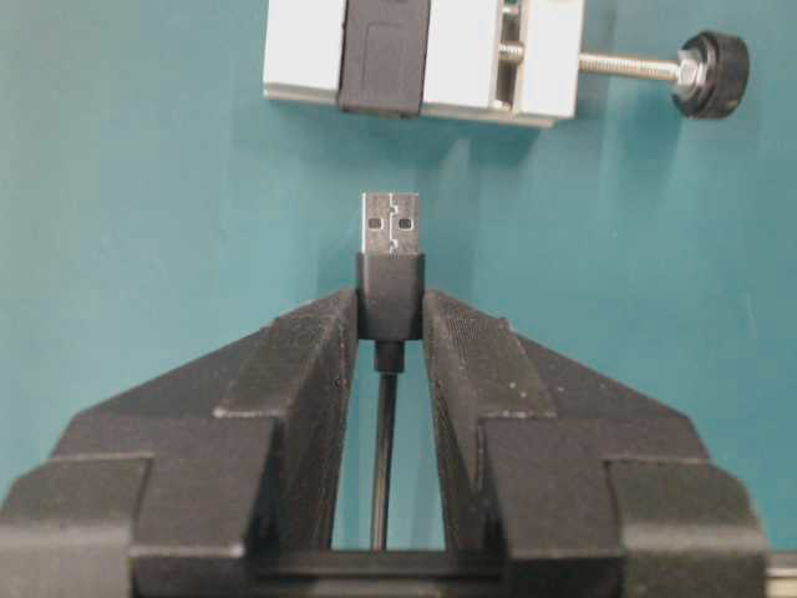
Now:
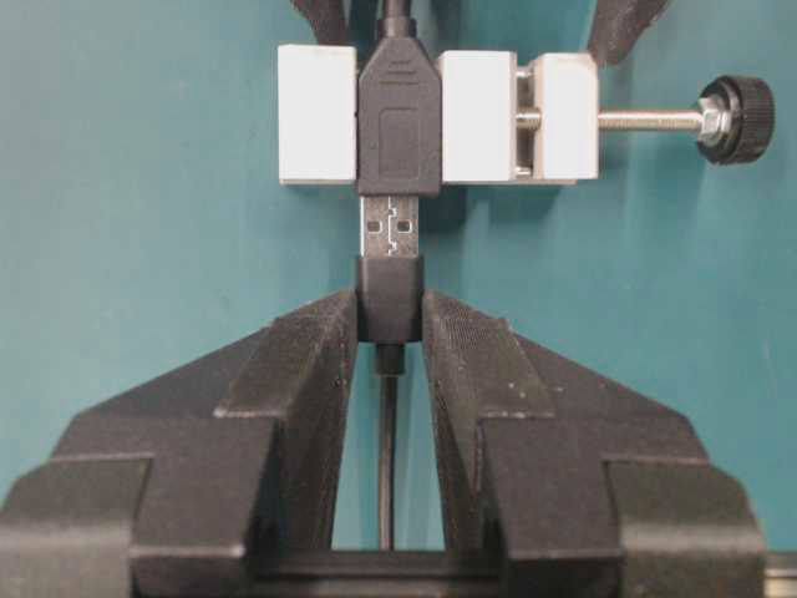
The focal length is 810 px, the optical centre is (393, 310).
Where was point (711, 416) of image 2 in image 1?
[676, 366]
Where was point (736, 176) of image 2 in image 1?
[712, 132]
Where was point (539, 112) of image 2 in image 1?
[522, 47]
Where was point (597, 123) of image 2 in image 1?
[577, 64]
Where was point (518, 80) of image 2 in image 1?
[504, 15]
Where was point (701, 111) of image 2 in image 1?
[679, 62]
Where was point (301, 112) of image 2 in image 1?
[288, 30]
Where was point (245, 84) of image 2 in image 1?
[236, 10]
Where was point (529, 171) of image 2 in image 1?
[509, 106]
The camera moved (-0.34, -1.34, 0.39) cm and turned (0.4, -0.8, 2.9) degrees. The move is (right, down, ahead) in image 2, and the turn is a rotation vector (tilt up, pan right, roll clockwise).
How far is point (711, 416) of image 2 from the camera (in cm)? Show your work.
Same point in image 1: (676, 366)
Lens distortion: small
Corrected for the turn = (676, 366) rotated by (-0.4, 0.8, -2.9) degrees = (692, 357)
Parallax in y = 357 − 416 = -59 px
Pixels from centre = 357 − 310 = 47 px
Depth = (focal length × move down − pixels from centre × move ahead) ÷ parallax = (810 × (-1.34) − 47 × 0.39) ÷ (-59) = (-1085.4 − 18.33) ÷ (-59) = -1103.73 ÷ (-59) = 18.7 cm
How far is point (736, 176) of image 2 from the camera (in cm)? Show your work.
Same point in image 1: (712, 132)
Lens distortion: small
Corrected for the turn = (712, 132) rotated by (-0.4, 0.8, -2.9) degrees = (715, 121)
Parallax in y = 121 − 176 = -55 px
Pixels from centre = 121 − 310 = -189 px
Depth = (focal length × move down − pixels from centre × move ahead) ÷ parallax = (810 × (-1.34) − (-189) × 0.39) ÷ (-55) = (-1085.4 − (-73.71)) ÷ (-55) = -1011.69 ÷ (-55) = 18.4 cm
